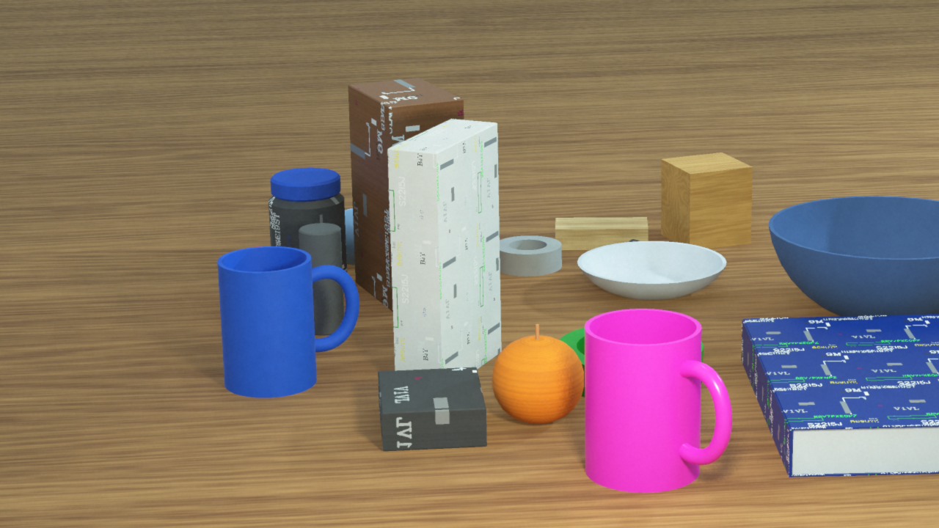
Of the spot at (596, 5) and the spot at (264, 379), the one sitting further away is the spot at (596, 5).
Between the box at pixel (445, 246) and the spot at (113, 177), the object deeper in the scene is the spot at (113, 177).
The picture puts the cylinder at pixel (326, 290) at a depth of 157 centimetres.
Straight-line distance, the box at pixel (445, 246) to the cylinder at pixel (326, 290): 17 centimetres.
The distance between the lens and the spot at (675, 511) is 125 centimetres.
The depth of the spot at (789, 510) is 125 centimetres.
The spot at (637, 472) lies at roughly 127 centimetres from the camera.
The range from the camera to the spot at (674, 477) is 128 centimetres.
